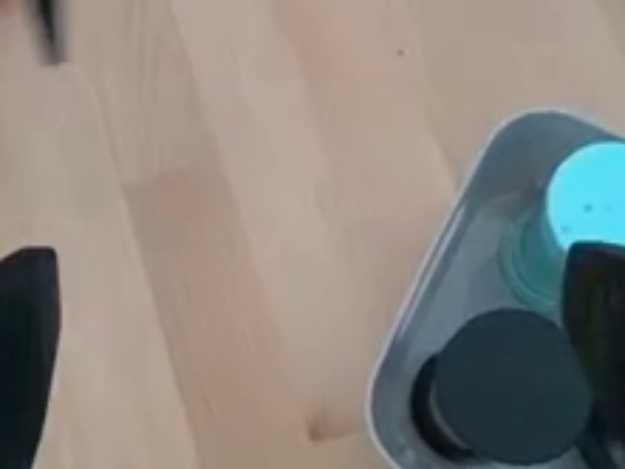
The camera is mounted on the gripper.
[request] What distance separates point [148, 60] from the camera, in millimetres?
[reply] ~428 millimetres
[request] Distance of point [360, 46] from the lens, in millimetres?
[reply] ~426 millimetres
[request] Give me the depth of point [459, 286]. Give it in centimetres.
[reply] ~39.8 centimetres
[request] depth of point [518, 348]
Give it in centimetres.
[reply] ~29.3 centimetres
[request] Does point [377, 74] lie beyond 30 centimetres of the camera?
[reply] yes
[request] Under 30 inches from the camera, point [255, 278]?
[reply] yes
